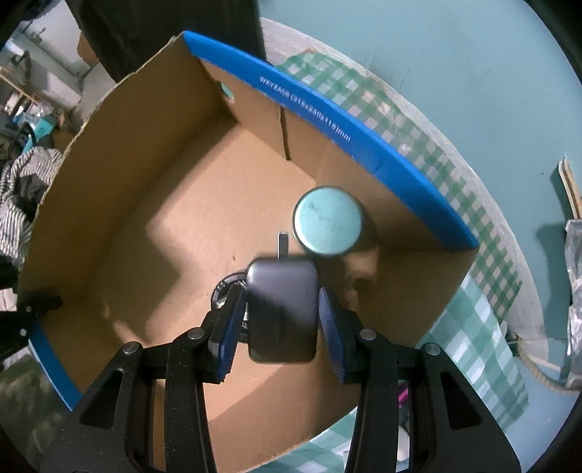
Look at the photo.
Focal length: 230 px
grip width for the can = 40 mm
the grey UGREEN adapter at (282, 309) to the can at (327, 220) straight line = 56 mm
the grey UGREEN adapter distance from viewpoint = 122 mm
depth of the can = 124 mm
